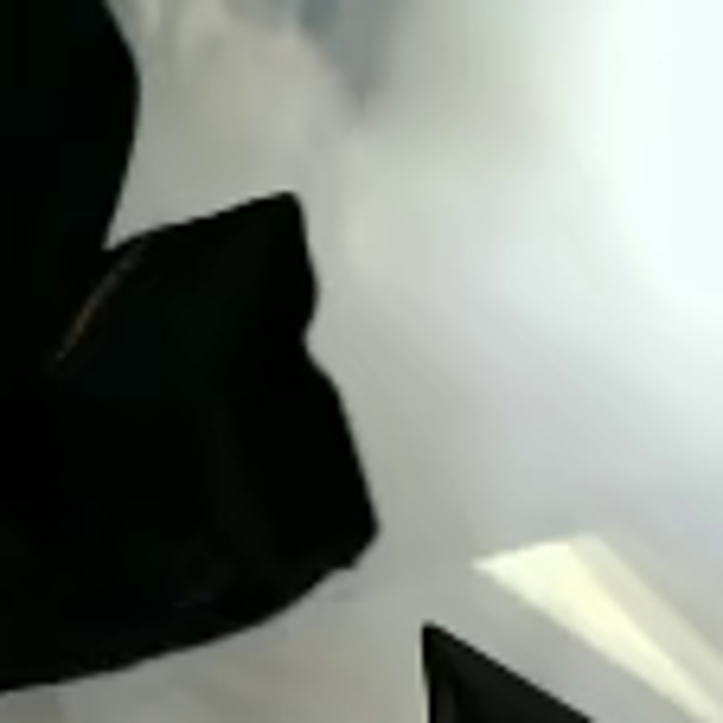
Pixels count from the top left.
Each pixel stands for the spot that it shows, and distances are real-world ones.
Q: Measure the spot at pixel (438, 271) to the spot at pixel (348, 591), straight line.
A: The distance is about 4cm.
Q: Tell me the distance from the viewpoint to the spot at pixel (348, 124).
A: About 18cm.
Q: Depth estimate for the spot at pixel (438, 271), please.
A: About 17cm.
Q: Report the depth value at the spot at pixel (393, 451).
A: I'd estimate 18cm.
